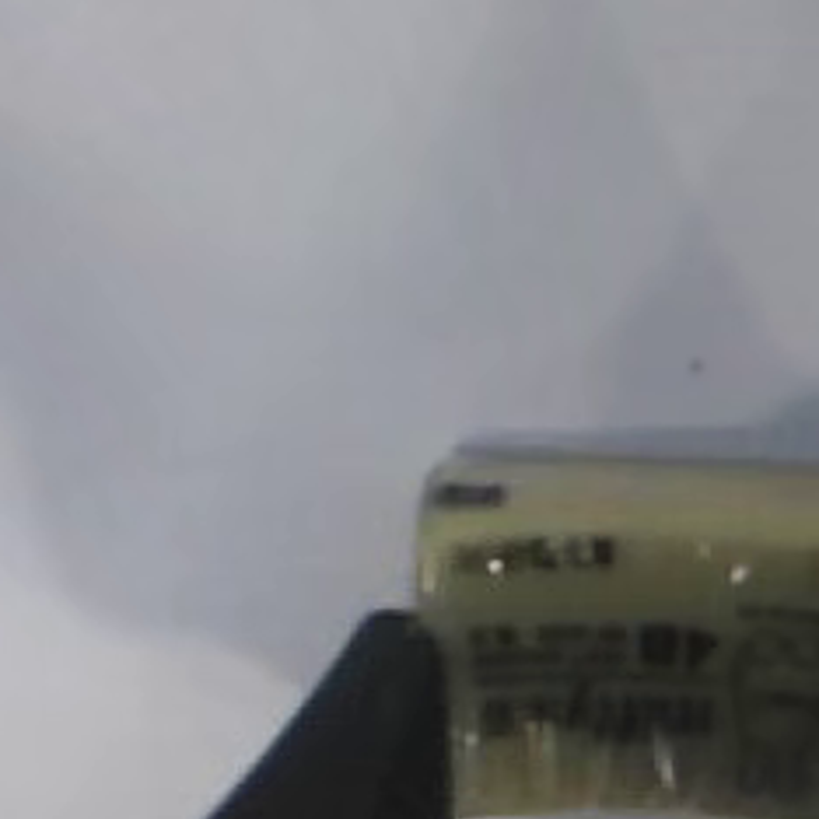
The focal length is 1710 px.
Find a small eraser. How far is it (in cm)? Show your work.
Pixel: (666, 631)
Endpoints: (654, 805), (664, 458)
Apparent size = √((664 - 654)² + (805 - 458)²) = 347 px
True size ≈ 2.3 cm
Distance from the camera = focal length · true size / apparent size = 1710 · 2.3 / 347 = 11.3 cm
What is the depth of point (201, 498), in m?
0.12
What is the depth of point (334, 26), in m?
0.11
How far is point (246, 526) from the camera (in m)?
0.12
